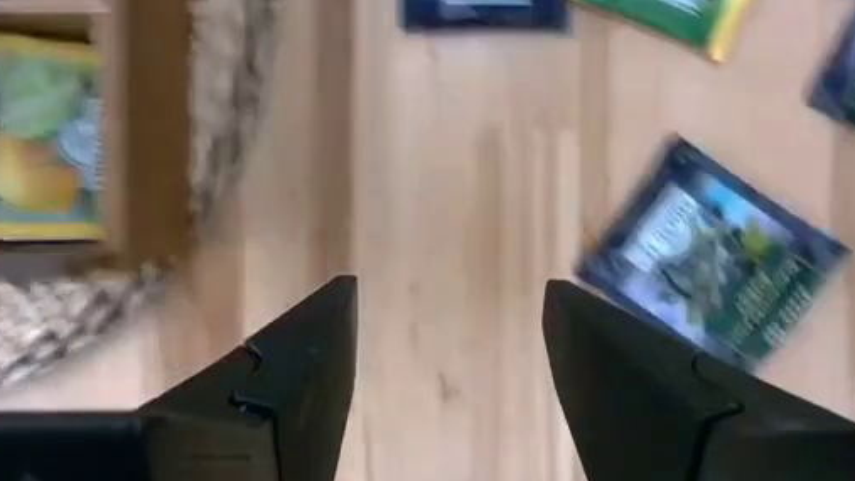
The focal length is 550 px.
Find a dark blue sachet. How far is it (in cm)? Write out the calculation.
Pixel: (707, 248)
Edge pixels: (626, 206), (800, 320)
Span in pixels = √((800 − 626)² + (320 − 206)²) = 208 px
Actual span ≈ 7.8 cm
Depth = focal length × actual span / span in pixels = 550 × 7.8 / 208 = 20.6 cm
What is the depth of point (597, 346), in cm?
8.3
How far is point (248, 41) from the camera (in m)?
0.212
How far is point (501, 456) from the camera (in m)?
0.216
